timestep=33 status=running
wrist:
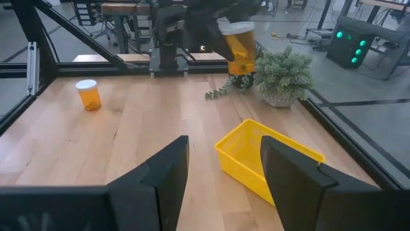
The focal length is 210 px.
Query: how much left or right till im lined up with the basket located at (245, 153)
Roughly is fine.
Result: right by 70 mm
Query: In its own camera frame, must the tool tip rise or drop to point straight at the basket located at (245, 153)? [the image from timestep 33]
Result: down
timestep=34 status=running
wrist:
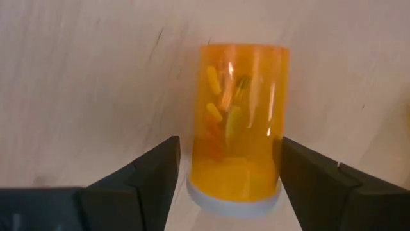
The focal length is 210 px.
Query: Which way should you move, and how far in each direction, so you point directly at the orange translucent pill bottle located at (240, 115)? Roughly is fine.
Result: right by 5 mm / up by 23 mm
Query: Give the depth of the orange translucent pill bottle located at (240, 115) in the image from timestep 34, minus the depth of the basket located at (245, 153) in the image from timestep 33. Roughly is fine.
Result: -318 mm
